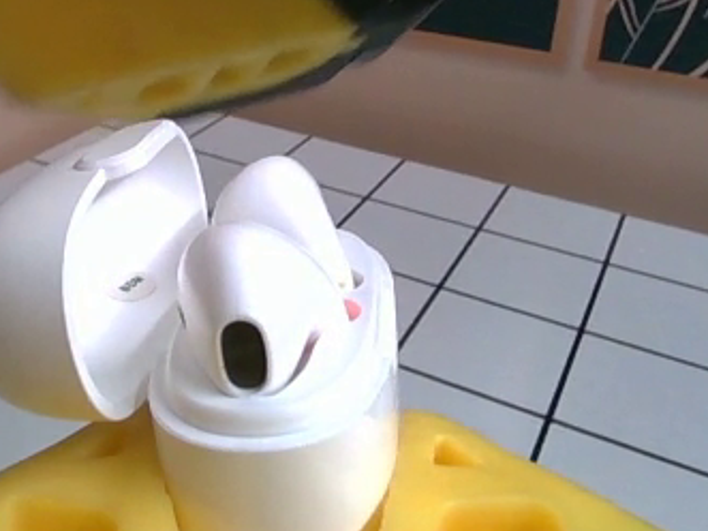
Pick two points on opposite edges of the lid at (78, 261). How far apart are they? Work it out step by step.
Actual span ≈ 2.8 cm
Edges: (37, 412), (114, 134)
Apparent span = √((114 − 37)² + (412 − 134)²) = 288 px
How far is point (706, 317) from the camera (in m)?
0.586
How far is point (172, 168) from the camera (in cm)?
8.9
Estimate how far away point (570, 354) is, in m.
0.548
